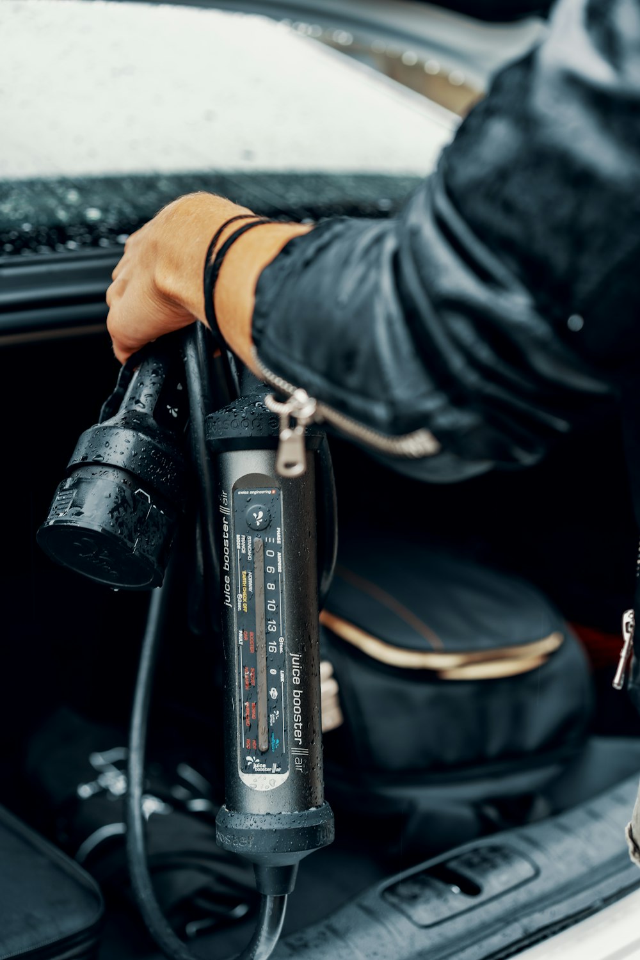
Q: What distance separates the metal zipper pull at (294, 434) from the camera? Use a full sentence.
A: The camera sees the metal zipper pull at (294, 434) at a depth of 69.8 cm.
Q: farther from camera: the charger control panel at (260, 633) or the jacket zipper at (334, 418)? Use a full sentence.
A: Of the two, the charger control panel at (260, 633) and the jacket zipper at (334, 418), the farther is the charger control panel.
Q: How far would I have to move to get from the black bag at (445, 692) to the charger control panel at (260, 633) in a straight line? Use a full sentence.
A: Going straight from the black bag at (445, 692) to the charger control panel at (260, 633) covers 39.7 cm.
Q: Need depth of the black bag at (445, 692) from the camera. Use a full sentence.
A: The estimated depth of the black bag at (445, 692) from the camera is 115.1 cm.
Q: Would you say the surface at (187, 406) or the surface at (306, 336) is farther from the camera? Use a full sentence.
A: Between the surface at (187, 406) and the surface at (306, 336), the object deeper in the scene is the surface at (187, 406).
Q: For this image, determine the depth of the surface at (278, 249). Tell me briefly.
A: The surface at (278, 249) sits 69.2 cm from the camera.
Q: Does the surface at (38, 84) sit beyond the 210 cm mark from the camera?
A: no
